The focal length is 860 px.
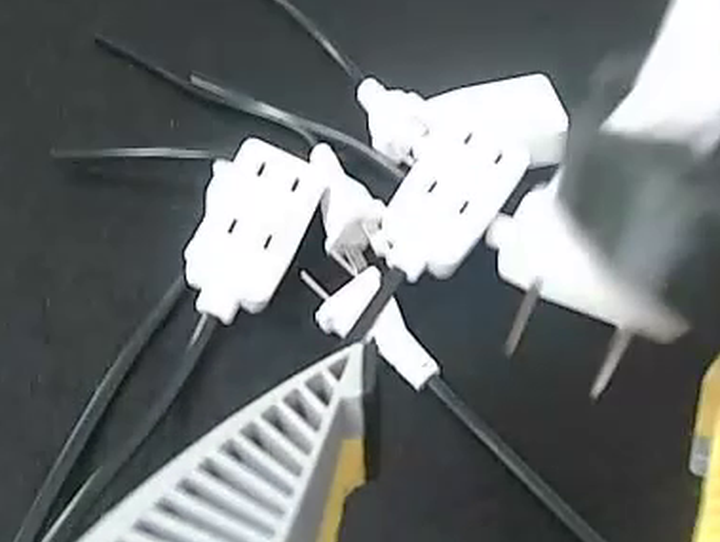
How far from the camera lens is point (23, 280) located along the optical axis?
0.293 metres

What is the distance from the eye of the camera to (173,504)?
0.314 ft

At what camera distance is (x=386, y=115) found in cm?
31.3

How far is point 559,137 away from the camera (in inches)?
12.15

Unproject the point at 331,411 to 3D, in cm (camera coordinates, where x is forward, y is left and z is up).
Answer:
(11.0, 0.3, -1.7)

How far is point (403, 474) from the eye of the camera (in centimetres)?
25.1

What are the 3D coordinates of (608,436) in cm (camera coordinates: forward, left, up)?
(25.5, -7.4, -4.9)

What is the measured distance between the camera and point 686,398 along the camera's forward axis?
261mm

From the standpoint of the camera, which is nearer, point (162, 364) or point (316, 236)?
point (162, 364)

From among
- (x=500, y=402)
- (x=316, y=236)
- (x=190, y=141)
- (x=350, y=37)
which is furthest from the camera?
(x=350, y=37)

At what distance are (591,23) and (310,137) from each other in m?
0.136

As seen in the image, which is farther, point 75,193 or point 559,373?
point 75,193

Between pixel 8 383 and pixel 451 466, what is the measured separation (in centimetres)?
13.5

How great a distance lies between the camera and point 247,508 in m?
0.096

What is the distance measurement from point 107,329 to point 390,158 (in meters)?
0.112

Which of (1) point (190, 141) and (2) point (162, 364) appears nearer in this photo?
(2) point (162, 364)

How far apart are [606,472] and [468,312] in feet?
0.213

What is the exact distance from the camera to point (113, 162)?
32.1 centimetres

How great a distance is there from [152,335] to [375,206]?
0.082 m

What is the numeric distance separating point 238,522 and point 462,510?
0.162 meters

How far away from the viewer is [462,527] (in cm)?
24.3

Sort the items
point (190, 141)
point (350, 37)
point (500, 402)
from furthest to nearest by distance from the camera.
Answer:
point (350, 37)
point (190, 141)
point (500, 402)

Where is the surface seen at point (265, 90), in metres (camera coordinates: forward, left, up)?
(0.341, 0.038, 0.071)
